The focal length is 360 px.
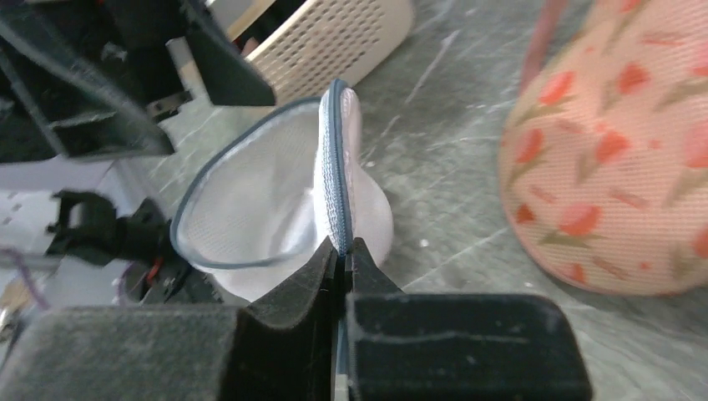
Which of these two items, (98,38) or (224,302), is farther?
(224,302)

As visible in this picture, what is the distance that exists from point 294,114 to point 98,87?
0.10 metres

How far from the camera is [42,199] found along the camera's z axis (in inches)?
17.23

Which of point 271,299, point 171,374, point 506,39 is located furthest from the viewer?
point 506,39

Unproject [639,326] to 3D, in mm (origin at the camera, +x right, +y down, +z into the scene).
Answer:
(196, 90, 252)

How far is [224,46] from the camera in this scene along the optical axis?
241mm

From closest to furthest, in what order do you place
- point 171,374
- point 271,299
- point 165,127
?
point 171,374
point 271,299
point 165,127

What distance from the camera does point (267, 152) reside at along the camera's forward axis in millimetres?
200

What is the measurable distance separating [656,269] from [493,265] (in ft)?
0.39

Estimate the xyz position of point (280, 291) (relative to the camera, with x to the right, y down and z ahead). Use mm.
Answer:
(-19, 22, 86)

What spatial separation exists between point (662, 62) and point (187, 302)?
554mm

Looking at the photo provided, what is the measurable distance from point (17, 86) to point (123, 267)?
1.670ft

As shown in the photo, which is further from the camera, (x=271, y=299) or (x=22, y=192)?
(x=22, y=192)

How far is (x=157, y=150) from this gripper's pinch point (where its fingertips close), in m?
0.12

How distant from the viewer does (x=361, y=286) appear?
0.290 ft

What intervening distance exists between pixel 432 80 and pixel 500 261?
0.682 ft

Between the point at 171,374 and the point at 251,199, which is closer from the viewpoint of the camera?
the point at 171,374

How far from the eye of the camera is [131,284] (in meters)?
0.58

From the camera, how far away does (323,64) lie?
0.39m

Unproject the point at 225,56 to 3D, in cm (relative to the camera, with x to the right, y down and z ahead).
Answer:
(-9.1, -9.6, 24.3)

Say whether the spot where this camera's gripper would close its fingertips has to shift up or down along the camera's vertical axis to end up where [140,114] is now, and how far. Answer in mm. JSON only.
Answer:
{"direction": "up", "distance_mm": 62}

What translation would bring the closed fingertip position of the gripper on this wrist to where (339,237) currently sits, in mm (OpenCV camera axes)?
(-2, -5, -24)

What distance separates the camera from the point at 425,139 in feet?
1.26

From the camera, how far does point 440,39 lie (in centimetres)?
40.8

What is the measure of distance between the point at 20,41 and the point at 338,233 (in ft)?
0.62

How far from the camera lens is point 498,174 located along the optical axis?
0.33 m

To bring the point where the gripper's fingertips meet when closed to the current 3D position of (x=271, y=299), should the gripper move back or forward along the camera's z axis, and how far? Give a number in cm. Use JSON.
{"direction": "back", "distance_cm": 6.9}
